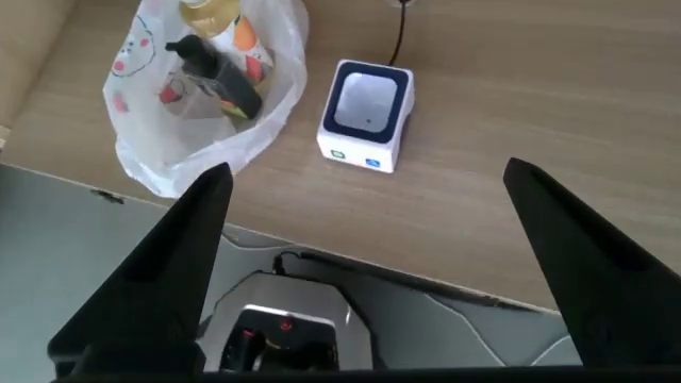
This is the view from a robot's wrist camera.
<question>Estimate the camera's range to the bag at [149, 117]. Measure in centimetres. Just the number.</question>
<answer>44.4</answer>
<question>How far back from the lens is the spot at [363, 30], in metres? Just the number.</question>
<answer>0.494</answer>
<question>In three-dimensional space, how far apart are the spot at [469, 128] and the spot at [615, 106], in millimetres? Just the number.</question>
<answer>163</answer>
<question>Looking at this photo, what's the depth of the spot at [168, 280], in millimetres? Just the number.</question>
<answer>79</answer>
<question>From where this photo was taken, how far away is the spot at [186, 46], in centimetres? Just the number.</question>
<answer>37.2</answer>
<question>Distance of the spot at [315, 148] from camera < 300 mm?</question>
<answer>no</answer>
